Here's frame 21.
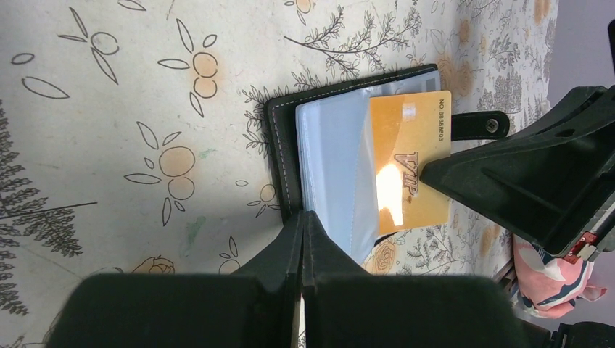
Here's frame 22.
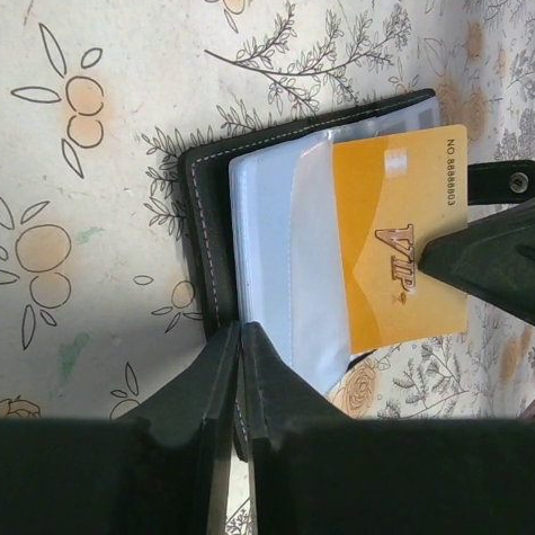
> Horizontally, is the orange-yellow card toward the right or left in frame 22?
Right.
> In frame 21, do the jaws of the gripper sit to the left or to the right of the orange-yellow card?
Left.
